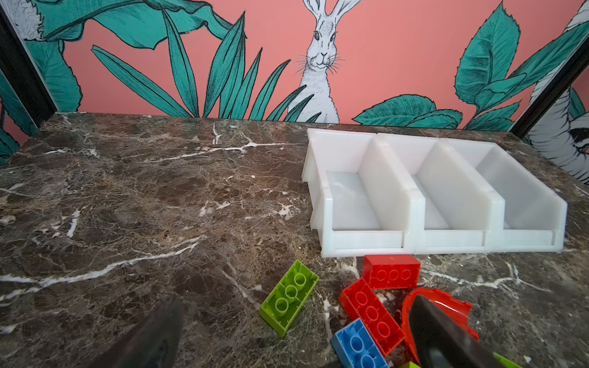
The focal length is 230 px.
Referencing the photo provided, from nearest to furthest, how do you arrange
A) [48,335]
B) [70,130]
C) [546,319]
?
[48,335]
[546,319]
[70,130]

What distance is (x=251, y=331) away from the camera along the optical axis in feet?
0.783

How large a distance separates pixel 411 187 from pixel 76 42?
0.586m

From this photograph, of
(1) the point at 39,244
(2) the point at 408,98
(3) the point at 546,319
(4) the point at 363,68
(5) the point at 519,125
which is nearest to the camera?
(1) the point at 39,244

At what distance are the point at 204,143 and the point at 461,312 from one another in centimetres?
44.3

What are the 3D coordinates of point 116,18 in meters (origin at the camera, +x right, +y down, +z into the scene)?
(-0.302, -0.263, 0.383)

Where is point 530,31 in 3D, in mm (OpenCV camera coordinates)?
(553, -333, 536)

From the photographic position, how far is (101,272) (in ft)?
0.829

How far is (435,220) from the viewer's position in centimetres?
38.2

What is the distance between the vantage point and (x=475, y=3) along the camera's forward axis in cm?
47.4

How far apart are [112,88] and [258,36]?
0.303m

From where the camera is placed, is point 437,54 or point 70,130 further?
point 437,54

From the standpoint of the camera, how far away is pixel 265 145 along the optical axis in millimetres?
450

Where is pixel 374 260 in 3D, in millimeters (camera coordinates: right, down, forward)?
(94, 84, 277)

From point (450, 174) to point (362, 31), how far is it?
314 mm

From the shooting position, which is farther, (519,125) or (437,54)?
(519,125)

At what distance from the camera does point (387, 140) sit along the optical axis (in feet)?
1.265

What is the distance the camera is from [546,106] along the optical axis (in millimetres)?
653

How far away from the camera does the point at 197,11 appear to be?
0.398m

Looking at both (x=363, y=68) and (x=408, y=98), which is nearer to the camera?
(x=363, y=68)

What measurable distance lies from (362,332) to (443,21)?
582 mm

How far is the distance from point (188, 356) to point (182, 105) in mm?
438

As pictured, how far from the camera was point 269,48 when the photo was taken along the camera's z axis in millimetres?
458
